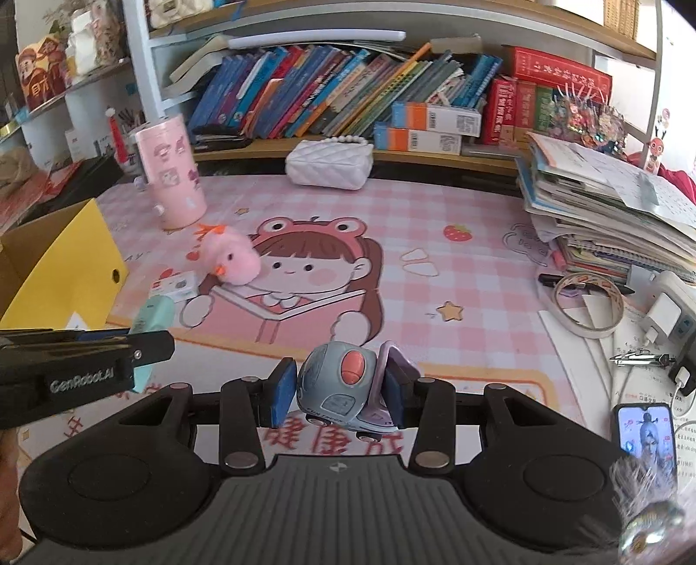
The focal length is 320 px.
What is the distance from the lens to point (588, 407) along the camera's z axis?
19.8 centimetres

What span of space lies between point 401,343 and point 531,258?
213mm

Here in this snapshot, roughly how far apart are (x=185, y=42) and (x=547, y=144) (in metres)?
0.746

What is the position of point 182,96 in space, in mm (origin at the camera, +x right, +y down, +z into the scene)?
(-326, -409, 547)

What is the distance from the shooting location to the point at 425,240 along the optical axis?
0.375m

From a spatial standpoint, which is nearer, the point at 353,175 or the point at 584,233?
the point at 584,233

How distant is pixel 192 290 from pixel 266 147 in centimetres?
36.2

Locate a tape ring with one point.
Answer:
[585,304]

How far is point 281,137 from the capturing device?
0.590 meters

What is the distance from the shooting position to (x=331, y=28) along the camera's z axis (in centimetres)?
47.4

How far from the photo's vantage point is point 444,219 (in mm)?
411

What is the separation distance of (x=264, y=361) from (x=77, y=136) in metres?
0.942

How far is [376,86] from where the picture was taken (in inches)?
18.98

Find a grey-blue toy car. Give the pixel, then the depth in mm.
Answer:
(337, 387), 122 mm

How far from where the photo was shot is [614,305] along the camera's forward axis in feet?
0.837

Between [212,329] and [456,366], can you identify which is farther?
[212,329]

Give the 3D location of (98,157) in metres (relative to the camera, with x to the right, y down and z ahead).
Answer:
(-0.632, -0.350, 0.644)

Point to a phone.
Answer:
(646, 435)

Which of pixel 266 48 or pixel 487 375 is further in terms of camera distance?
pixel 266 48

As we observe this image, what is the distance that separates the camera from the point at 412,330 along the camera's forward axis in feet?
0.916
